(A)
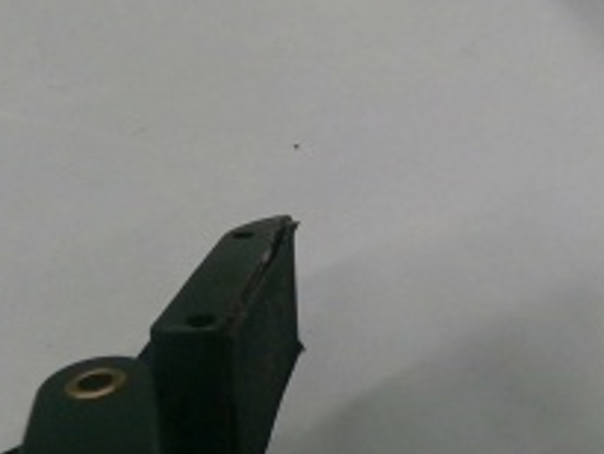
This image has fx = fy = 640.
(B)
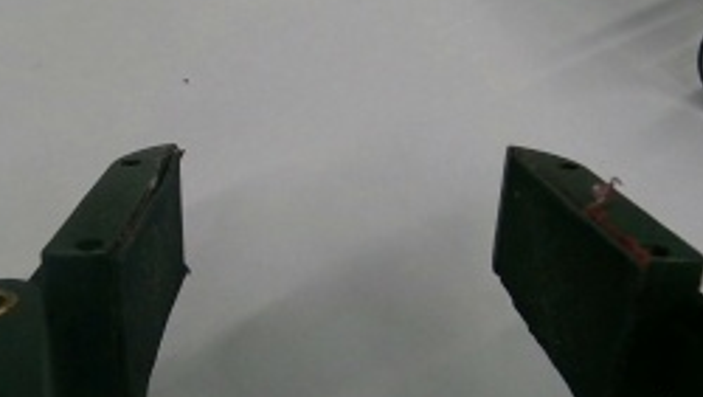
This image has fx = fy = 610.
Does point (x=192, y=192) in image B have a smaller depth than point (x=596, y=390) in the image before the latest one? nope
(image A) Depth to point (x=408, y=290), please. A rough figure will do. 0.13 m
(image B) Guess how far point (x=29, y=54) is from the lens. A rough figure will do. 0.16 m
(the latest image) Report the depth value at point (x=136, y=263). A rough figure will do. 0.07 m
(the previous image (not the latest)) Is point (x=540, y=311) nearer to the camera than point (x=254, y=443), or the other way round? point (x=254, y=443)
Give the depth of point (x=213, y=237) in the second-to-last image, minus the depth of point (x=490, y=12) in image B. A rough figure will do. -0.03 m
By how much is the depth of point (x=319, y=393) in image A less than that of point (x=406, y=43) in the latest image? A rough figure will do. 0.05 m
